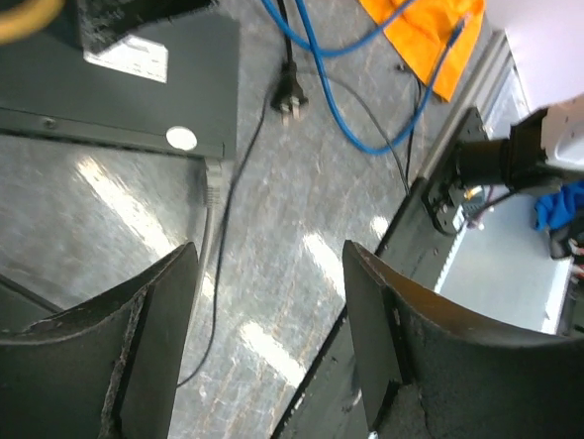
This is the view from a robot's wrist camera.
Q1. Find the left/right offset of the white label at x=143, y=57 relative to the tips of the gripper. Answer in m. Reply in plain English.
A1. Measured left/right from the fingertips, the white label at x=143, y=57 sits 0.075 m left.

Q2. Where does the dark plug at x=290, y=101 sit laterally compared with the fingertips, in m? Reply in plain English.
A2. The left/right displacement of the dark plug at x=290, y=101 relative to the tool tip is 0.016 m right.

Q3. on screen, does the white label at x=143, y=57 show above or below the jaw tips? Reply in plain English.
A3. The white label at x=143, y=57 appears above the jaw tips in the shot.

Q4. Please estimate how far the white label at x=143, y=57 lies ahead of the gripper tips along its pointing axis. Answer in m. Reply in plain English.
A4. Along the gripper's pointing direction, the white label at x=143, y=57 lies ahead of the fingertips by 0.130 m.

